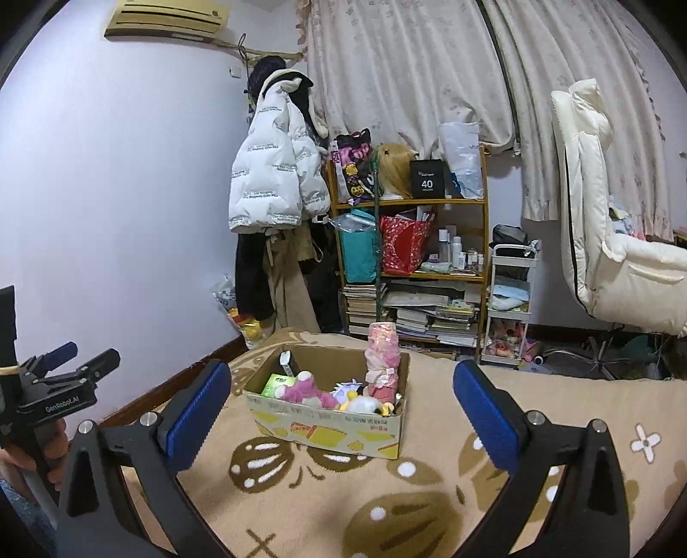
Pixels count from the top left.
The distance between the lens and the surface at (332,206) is 1.190 meters.
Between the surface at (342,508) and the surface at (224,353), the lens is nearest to the surface at (342,508).
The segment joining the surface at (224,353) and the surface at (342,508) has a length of 1.331 meters.
